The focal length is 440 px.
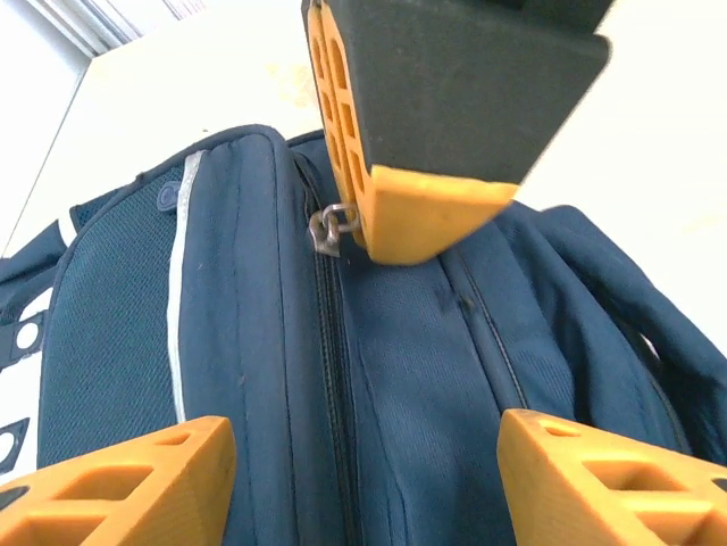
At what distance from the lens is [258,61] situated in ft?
1.45

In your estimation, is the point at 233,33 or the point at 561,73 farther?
the point at 233,33

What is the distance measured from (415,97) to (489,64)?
15mm

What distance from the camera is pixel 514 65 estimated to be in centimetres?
8.4

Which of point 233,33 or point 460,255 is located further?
point 233,33

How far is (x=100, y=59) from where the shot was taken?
0.60m

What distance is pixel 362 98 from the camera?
0.08 metres

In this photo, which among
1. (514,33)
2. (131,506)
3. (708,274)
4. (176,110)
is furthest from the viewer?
(176,110)

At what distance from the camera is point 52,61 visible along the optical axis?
64.7 centimetres

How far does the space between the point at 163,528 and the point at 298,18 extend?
486mm

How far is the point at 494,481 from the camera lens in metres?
0.12

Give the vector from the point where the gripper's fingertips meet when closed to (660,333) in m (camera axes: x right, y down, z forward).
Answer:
(0.100, -0.013, 0.052)

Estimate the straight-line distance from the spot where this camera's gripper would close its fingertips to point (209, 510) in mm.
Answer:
33

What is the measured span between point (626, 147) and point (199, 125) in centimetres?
36.7

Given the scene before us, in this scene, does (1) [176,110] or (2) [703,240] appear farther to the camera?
(1) [176,110]

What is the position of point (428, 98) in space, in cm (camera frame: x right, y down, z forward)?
(1.3, -3.3, 8.4)

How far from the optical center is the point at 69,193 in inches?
18.64

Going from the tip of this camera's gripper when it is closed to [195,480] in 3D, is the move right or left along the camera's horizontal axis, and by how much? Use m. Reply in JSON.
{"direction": "left", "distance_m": 0.029}

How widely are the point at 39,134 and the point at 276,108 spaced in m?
0.43

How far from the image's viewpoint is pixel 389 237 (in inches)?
4.41

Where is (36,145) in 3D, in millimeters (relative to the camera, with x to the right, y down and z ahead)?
(-445, -173, 605)

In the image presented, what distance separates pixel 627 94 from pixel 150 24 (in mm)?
639

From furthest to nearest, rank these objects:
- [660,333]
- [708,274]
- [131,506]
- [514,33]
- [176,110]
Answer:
1. [176,110]
2. [708,274]
3. [660,333]
4. [514,33]
5. [131,506]

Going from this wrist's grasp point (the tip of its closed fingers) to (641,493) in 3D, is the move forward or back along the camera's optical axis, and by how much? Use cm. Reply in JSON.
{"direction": "back", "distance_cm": 3.4}

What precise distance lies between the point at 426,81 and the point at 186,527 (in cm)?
8.8

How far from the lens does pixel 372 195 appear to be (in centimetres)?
9.6

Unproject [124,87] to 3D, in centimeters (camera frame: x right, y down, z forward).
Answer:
(-28.7, -22.4, 53.7)
